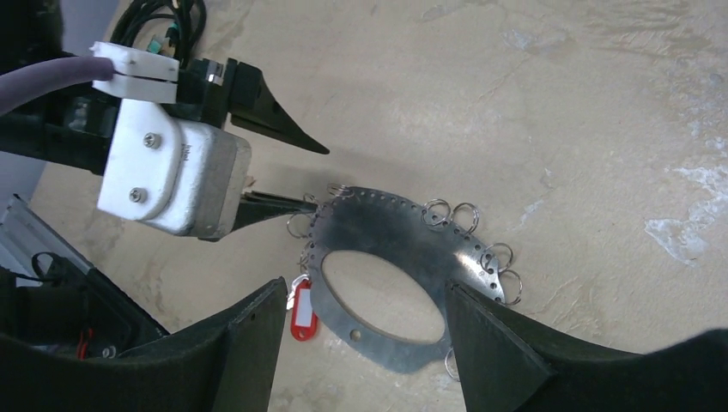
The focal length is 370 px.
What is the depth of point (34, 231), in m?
0.53
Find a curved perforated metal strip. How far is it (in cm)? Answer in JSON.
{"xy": [367, 222], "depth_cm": 30.3}
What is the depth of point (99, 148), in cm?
18.7
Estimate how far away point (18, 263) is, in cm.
53.4
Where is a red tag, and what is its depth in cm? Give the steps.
Position in the image: (304, 319)
Edge pixels: (304, 280), (304, 341)
Apparent span = 341 − 280 = 61 px
True span ≈ 4.9 cm
Depth = focal length × true span / apparent span = 370 × 4.9 / 61 = 29.7 cm
